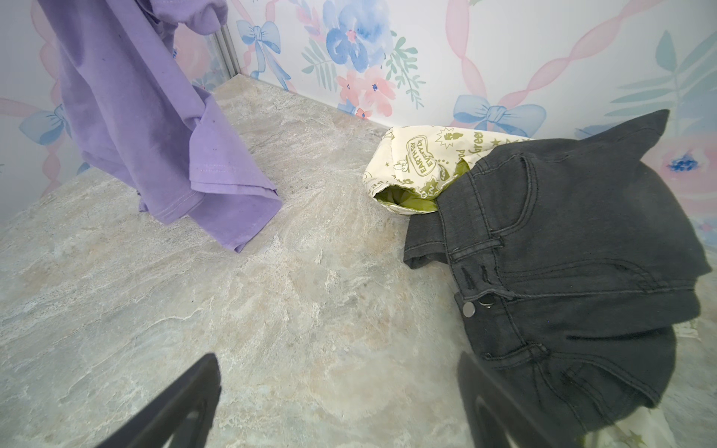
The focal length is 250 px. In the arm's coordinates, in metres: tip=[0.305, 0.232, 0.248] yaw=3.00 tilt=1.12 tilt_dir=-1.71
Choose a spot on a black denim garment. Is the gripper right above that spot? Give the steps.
Black denim garment: at (561, 232)
Spot straight below the gripper: (342, 407)
Error right in the image ≈ 0.233 m
Error up in the image ≈ 0.132 m
Image right, in the arm's axes = (cos(yaw), sin(yaw)) = (cos(3.00), sin(3.00)) = (-0.990, 0.141)
Image up, in the arm's axes = (-sin(yaw), cos(yaw)) = (-0.141, -0.990)
Move = error right × image right + error up × image up = 0.233 × (-0.990, 0.141) + 0.132 × (-0.141, -0.990) = (-0.249, -0.098) m
Target = tip + move = (0.305, 0.232) + (-0.249, -0.098) = (0.056, 0.134) m
Length of the move = √((-0.249)² + (-0.098)²) = 0.268 m
Lined up (within 0.02 m)? 0.268 ≥ 0.02, so no
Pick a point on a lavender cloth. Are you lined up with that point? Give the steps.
Lavender cloth: at (153, 131)
Spot straight below the gripper: (342, 407)
Error right in the image ≈ -0.200 m
Error up in the image ≈ 0.226 m
Image right, in the arm's axes = (cos(yaw), sin(yaw)) = (cos(3.00), sin(3.00)) = (-0.990, 0.141)
Image up, in the arm's axes = (-sin(yaw), cos(yaw)) = (-0.141, -0.990)
Move = error right × image right + error up × image up = -0.200 × (-0.990, 0.141) + 0.226 × (-0.141, -0.990) = (0.166, -0.252) m
Target = tip + move = (0.305, 0.232) + (0.166, -0.252) = (0.471, -0.020) m
Length of the move = √(0.166² + (-0.252)²) = 0.302 m
Lined up (within 0.02 m)? 0.302 ≥ 0.02, so no
